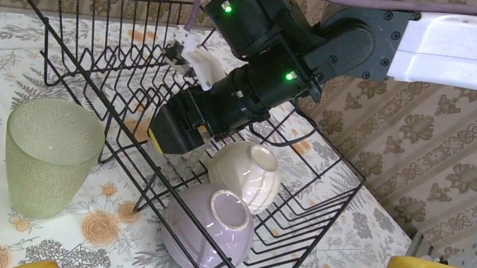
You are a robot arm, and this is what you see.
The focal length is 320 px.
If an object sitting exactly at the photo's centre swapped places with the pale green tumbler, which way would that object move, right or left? left
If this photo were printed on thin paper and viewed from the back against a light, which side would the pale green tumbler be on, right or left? right
